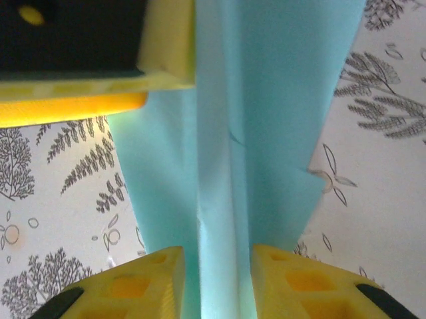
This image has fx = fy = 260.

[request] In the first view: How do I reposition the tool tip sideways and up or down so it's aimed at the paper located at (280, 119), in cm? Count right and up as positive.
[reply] 2.4, 4.3
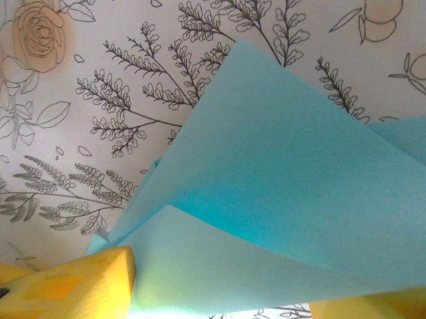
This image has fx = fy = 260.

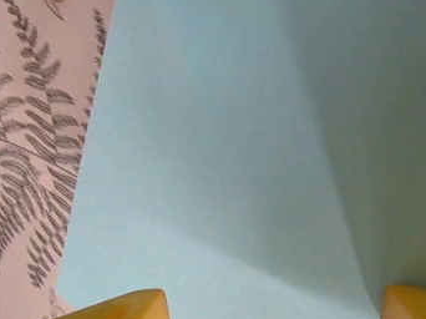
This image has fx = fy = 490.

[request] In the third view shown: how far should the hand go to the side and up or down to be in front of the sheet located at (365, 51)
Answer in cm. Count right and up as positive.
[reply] 1.5, 4.8
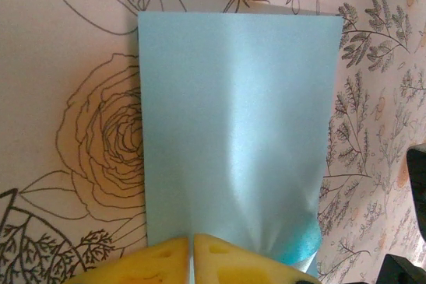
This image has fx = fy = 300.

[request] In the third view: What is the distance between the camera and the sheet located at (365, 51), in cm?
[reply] 8.4
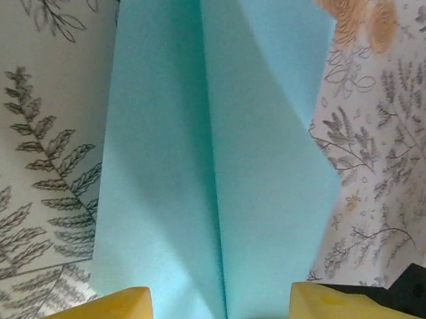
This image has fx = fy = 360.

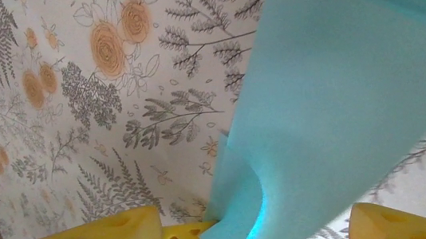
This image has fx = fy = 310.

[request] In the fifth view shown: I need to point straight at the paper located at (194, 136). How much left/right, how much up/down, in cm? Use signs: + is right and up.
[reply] -0.8, 3.2
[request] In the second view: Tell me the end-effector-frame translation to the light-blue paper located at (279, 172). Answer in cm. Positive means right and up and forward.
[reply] 1.9, 3.4, 0.0
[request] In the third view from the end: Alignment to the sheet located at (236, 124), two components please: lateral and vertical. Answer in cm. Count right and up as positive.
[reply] 1.4, 3.6
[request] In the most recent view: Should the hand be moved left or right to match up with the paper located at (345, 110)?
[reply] right
